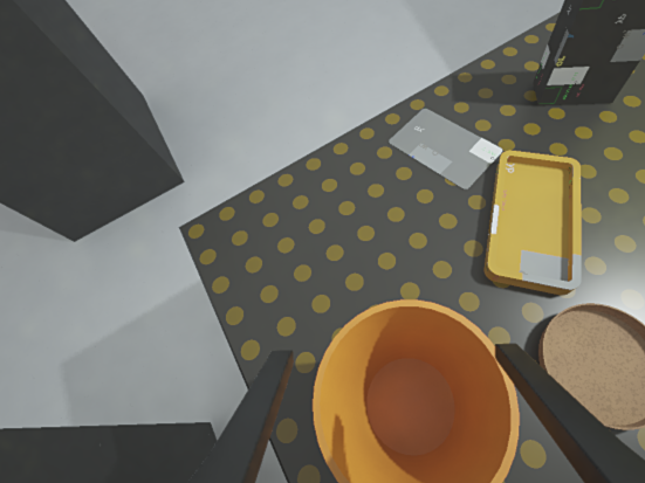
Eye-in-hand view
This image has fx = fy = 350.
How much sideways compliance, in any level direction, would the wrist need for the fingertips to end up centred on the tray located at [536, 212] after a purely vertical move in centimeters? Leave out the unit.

16

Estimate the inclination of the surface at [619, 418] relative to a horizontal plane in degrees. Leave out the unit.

1

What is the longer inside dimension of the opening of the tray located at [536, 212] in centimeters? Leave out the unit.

10

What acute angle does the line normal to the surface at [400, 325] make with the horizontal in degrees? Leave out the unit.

9

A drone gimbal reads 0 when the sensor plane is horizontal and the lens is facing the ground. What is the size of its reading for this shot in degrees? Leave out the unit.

29

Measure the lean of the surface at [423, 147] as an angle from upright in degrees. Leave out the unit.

90

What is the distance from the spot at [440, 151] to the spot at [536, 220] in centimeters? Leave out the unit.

10

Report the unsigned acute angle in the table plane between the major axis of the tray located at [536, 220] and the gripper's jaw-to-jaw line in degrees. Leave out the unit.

73

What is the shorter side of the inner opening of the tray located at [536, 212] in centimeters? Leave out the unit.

5

